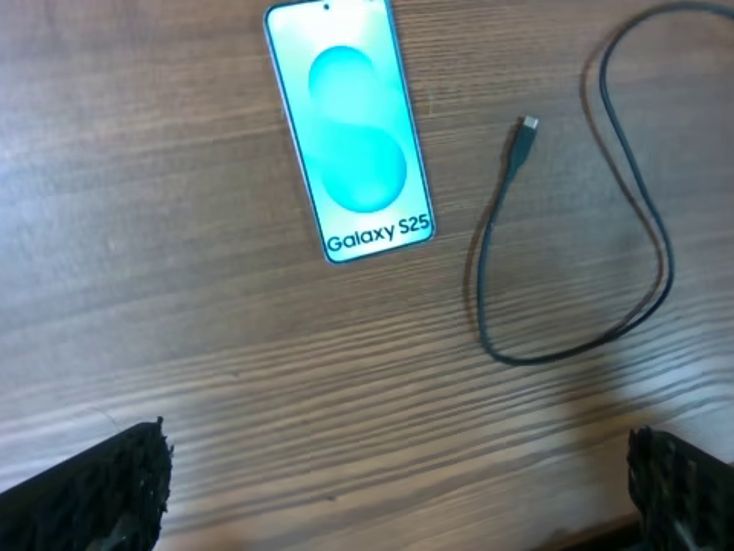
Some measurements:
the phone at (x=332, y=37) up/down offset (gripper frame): 7.1 cm up
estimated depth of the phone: 27.3 cm
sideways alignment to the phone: 4.2 cm to the left
